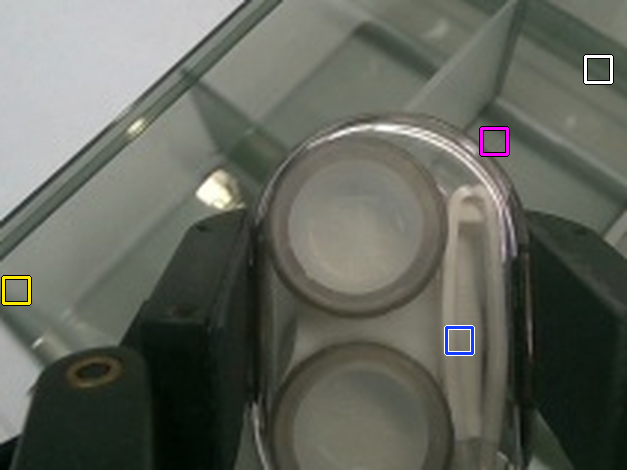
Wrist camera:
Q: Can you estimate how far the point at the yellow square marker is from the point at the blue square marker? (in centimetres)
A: 11.3 centimeters
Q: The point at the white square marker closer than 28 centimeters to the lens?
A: yes
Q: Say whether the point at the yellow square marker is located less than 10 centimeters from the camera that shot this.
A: no
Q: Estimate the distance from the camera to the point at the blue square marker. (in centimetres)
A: 8.0 centimeters
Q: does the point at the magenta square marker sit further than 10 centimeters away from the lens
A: yes
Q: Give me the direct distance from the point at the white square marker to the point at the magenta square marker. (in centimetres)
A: 3.3 centimeters
